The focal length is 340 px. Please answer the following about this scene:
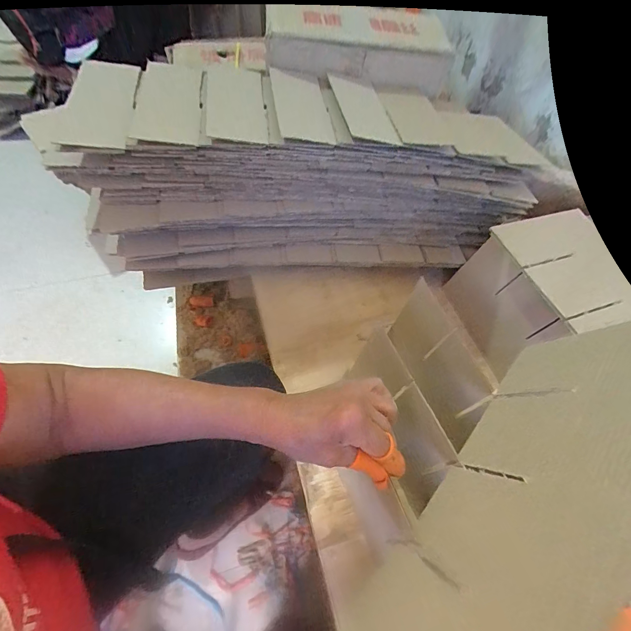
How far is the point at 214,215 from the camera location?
1.615 ft

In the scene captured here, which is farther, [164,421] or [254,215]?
[254,215]

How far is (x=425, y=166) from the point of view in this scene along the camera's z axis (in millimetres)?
455

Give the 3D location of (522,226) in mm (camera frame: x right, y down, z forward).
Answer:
(291, -125, 473)

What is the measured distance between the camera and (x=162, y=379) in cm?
32.4

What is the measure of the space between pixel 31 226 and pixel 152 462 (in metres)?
0.930

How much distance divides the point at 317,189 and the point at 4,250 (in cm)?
104.8

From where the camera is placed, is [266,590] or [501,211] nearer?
[501,211]

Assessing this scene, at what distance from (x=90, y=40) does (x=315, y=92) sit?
0.329 metres

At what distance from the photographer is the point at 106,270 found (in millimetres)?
978

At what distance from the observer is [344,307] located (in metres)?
0.596

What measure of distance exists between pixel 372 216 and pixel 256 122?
0.766 ft

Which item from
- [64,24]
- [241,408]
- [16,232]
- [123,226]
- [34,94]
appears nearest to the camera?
[241,408]

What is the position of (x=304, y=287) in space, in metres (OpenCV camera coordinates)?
(-0.019, -0.049, 0.598)

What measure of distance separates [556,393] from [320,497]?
304 mm

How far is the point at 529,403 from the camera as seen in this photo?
29.4cm

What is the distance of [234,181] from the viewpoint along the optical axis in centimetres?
45.8

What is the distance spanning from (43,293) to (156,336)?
0.349m

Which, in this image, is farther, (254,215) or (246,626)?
(246,626)

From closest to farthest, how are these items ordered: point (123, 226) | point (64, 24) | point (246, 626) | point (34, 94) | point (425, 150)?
point (425, 150) → point (123, 226) → point (64, 24) → point (246, 626) → point (34, 94)

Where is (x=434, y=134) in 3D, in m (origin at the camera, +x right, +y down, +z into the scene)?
(0.198, -0.301, 0.559)

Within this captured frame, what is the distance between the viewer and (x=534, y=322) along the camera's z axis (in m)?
0.483

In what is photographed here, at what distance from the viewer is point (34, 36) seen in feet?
2.218
